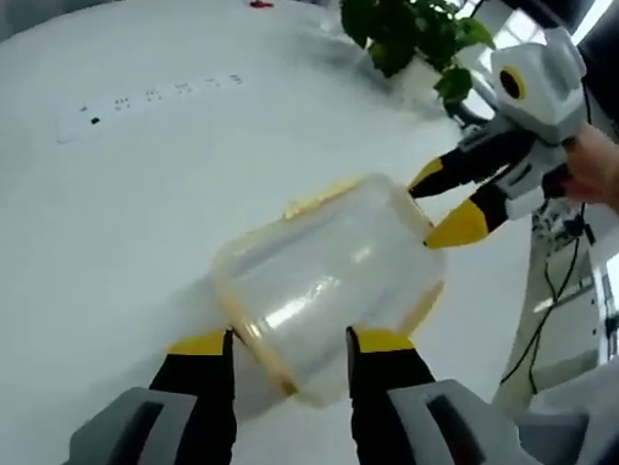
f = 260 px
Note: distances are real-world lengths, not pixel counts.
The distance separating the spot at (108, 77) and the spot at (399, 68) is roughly 21 inches.
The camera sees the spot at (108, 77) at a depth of 9 inches.
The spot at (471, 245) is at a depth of 14 inches.
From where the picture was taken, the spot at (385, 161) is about 14 inches away.
